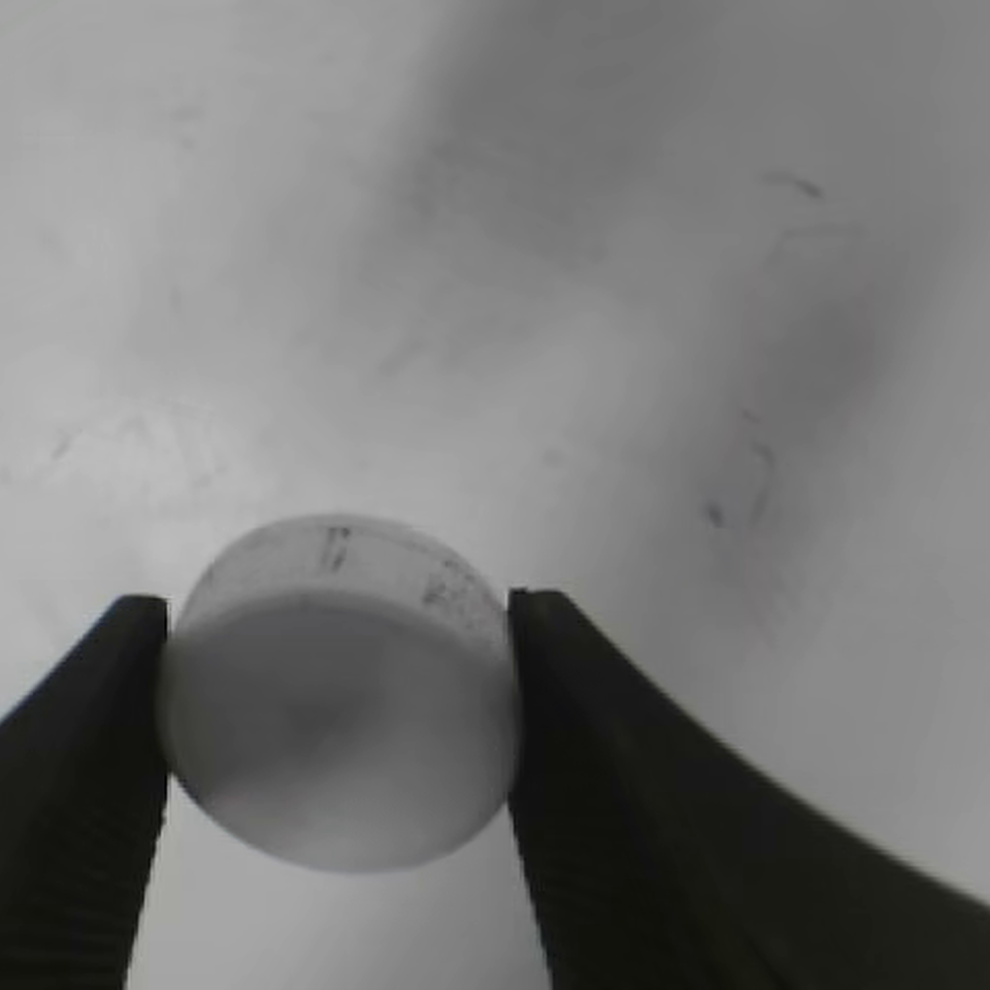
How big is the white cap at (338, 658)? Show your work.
Real size ≈ 3.8 cm
Edges: (338, 516), (338, 871)
Size in pixels = 871 - 516 = 355 px
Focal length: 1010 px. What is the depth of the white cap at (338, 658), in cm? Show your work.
Distance from the camera = focal length * real size / size in pixels = 1010 * 3.8 / 355 = 10.8 cm
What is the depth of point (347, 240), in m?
0.185
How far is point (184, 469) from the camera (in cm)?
19.8
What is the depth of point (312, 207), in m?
0.184
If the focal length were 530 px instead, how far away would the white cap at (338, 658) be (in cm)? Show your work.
Distance from the camera = focal length * real size / size in pixels = 530 * 3.8 / 355 = 5.7 cm
